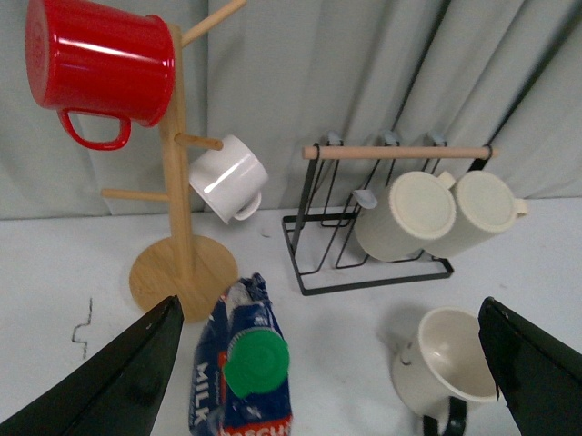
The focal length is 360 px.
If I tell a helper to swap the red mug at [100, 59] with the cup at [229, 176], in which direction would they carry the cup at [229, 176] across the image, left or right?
Left
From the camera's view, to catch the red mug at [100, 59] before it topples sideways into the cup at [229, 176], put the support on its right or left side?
Right
